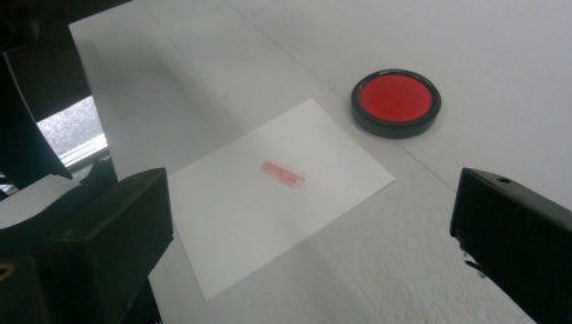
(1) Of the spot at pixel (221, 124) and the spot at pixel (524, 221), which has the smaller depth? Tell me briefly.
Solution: Closer: the spot at pixel (524, 221)
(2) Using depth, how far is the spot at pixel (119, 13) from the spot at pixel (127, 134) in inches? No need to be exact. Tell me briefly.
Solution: Best guess: 10 in.
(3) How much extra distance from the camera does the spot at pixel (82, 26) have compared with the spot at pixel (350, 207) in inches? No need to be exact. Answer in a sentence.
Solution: It's 8 in farther away.
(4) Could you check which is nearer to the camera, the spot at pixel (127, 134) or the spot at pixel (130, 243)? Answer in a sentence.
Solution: Pretty sure it's the spot at pixel (130, 243).
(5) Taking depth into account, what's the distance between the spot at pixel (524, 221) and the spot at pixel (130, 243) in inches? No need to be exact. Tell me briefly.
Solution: Just about 4 in.
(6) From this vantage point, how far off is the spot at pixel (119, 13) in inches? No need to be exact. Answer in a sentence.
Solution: It's about 17 in away.
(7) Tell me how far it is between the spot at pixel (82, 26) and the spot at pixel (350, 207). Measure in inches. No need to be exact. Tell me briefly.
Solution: Close to 18 in.
